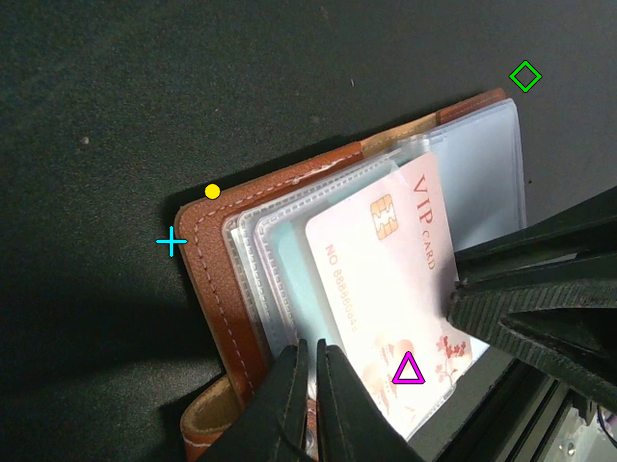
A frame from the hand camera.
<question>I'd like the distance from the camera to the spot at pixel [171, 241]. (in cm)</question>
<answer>around 8.0 cm</answer>
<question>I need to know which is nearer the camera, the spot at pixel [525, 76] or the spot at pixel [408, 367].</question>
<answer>the spot at pixel [408, 367]</answer>
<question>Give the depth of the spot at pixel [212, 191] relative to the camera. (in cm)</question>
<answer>around 8.5 cm</answer>
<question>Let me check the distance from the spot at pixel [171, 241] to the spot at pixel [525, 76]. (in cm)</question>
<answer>around 20.0 cm</answer>
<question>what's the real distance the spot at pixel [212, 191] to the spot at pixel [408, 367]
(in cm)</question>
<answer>around 8.4 cm</answer>
